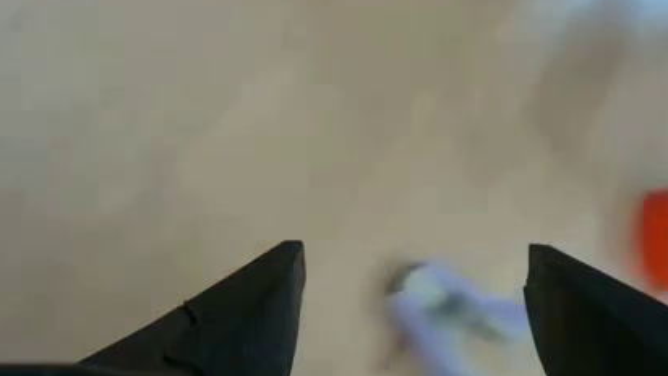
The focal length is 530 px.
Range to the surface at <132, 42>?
That's 5.5 inches.
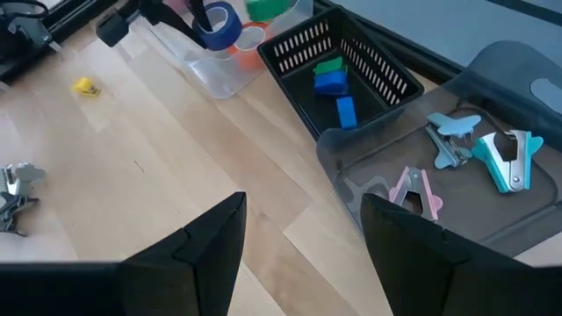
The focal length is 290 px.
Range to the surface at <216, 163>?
That's 13.3 inches.
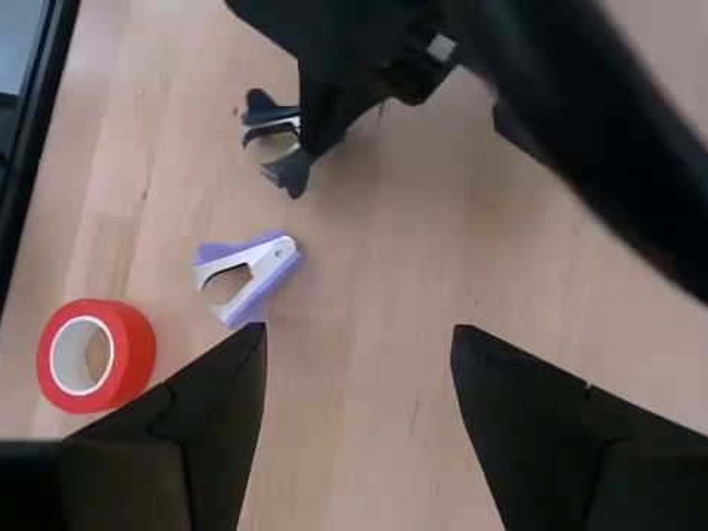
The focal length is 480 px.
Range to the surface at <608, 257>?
That's 8.9 inches.
